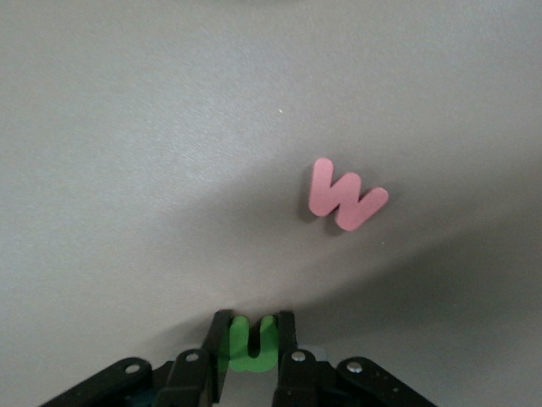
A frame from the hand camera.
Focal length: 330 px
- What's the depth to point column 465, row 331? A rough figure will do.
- I'd estimate 16 cm.
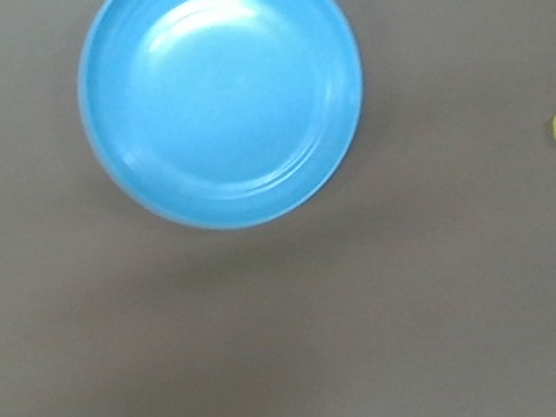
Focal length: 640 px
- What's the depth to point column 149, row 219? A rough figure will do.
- I'd estimate 50 cm.
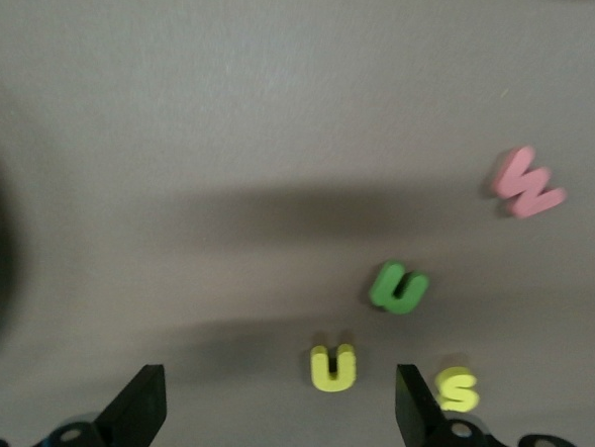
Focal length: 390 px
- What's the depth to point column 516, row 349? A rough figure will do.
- I'd estimate 22 cm.
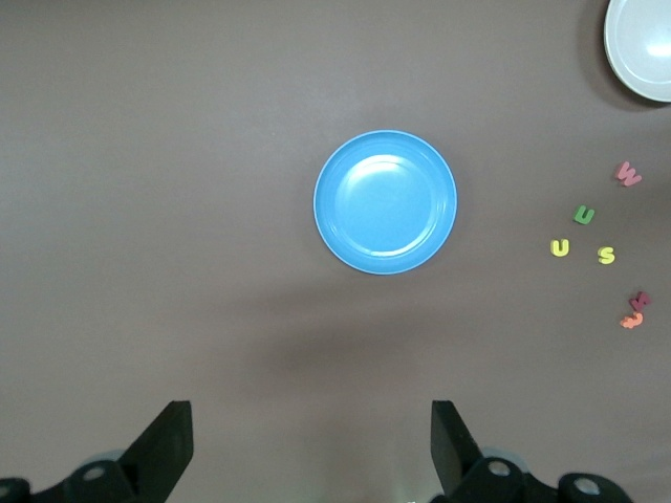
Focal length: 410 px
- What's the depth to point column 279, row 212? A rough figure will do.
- I'd estimate 58 cm.
